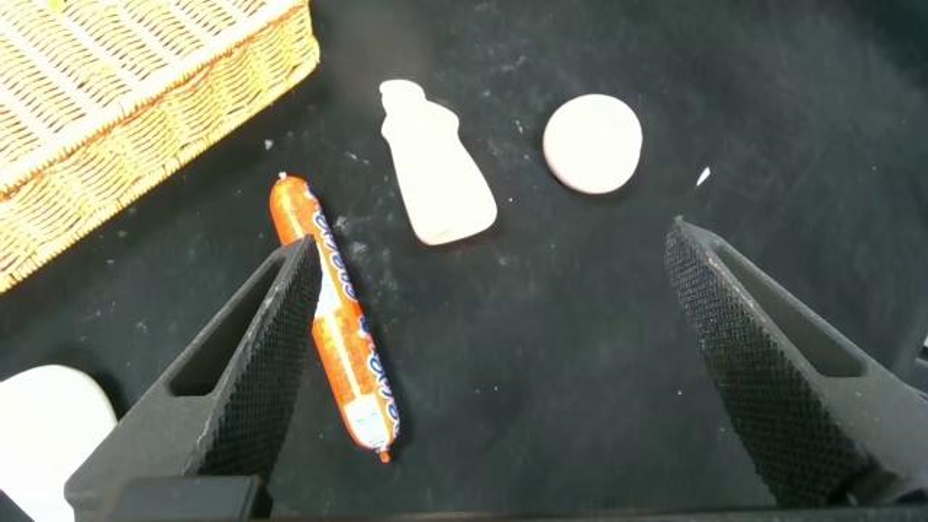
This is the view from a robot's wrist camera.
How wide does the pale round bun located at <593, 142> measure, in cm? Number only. 7
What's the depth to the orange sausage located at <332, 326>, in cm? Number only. 25
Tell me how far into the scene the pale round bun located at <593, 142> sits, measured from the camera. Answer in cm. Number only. 32
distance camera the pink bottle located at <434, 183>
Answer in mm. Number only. 292
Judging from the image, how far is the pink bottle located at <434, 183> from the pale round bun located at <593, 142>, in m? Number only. 0.11
